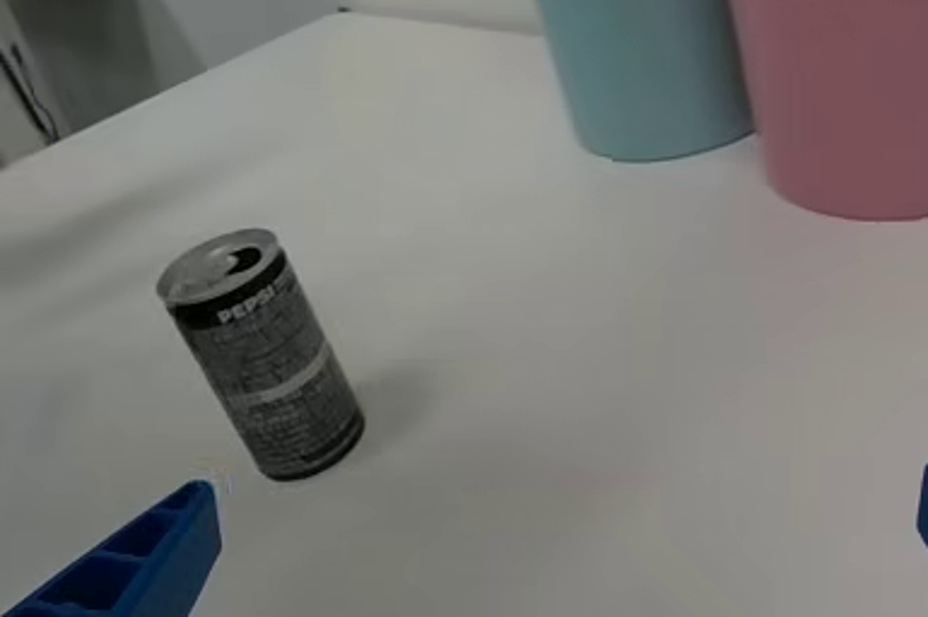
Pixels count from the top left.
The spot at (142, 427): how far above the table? 0 mm
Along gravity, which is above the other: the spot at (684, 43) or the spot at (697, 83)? the spot at (684, 43)
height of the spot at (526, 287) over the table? 0 mm
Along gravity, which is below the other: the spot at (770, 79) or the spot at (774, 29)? the spot at (770, 79)
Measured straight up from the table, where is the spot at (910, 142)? 42 mm
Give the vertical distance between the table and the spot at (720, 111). 24 mm
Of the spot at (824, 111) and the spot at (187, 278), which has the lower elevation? the spot at (824, 111)
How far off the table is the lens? 268 mm
